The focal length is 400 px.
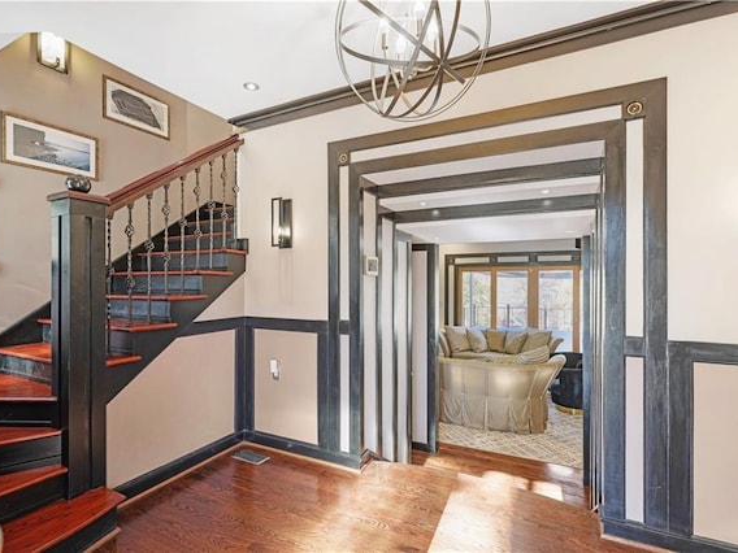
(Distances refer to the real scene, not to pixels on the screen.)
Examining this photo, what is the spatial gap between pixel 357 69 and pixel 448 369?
4.53m

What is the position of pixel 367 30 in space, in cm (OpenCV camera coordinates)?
(-1, -137, 225)

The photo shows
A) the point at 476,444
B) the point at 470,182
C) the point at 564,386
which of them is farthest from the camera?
the point at 564,386

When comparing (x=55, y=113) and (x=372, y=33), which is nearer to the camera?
(x=372, y=33)

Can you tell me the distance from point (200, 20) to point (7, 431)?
2.39 metres

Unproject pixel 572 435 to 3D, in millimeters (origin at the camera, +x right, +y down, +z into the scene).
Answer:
(2802, 2199, 5665)

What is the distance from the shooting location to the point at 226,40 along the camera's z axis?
2.33 meters

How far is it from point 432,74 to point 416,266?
2810 mm

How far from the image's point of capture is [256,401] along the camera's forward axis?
11.0 ft

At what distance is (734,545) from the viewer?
198 centimetres

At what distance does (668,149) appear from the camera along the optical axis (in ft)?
6.91

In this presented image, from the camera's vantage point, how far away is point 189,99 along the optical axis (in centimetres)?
302

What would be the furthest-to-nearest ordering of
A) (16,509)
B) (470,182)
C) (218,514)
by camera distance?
(470,182) → (218,514) → (16,509)

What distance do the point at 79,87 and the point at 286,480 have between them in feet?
12.2

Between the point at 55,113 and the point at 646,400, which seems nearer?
the point at 646,400

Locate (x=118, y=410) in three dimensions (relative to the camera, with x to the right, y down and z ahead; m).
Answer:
(-1.49, 0.80, 2.36)

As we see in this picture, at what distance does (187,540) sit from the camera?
211 cm

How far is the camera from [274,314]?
130 inches

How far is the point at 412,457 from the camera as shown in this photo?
4.75 m

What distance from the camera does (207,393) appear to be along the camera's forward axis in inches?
120

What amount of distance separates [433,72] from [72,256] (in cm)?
239

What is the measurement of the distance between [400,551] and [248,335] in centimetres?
198

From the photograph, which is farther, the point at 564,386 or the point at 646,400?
the point at 564,386
